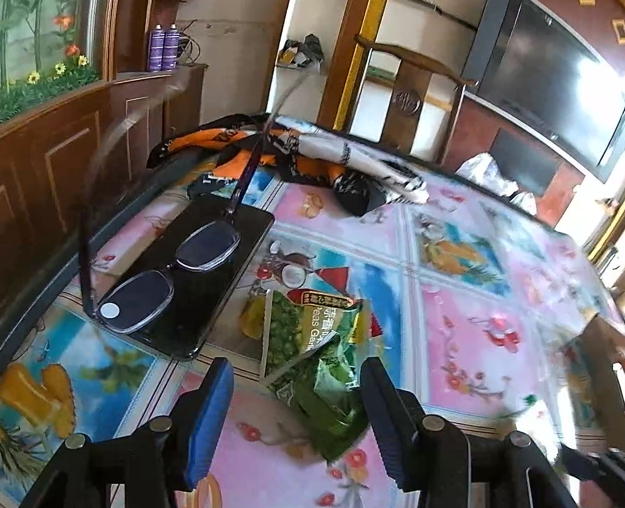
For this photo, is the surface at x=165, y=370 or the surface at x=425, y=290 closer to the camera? surface at x=165, y=370
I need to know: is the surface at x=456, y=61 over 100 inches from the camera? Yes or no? No
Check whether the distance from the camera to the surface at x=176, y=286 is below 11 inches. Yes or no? Yes
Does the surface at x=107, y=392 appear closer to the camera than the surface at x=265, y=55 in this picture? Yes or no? Yes
